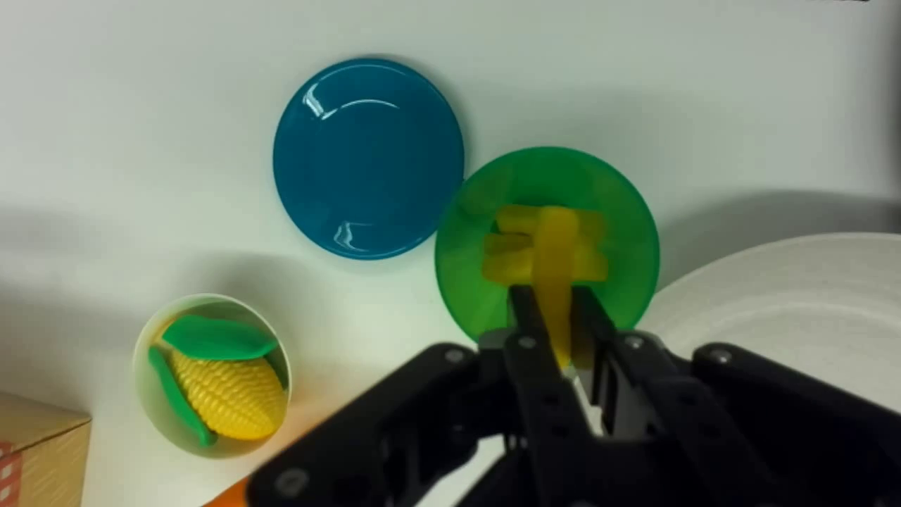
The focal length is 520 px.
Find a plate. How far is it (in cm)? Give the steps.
Position in the image: (367, 153)
Endpoints: (318, 245), (414, 70)
Size in pixels = sqrt((414 - 318)^2 + (245 - 70)^2) = 200 px
Physical size ≈ 9.8 cm
Depth = focal length * physical size / size in pixels = 520 * 9.8 / 200 = 25.5 cm
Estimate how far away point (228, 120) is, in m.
0.273
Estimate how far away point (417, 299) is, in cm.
26.7
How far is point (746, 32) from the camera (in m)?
0.238
